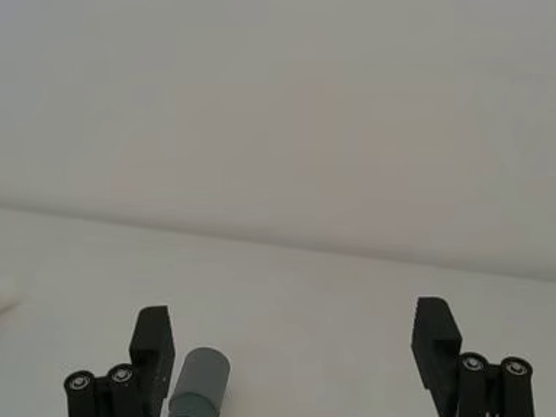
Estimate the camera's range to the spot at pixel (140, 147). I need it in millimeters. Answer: 504 mm
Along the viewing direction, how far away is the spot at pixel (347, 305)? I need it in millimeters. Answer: 442 mm
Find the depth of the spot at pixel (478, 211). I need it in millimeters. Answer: 461 mm
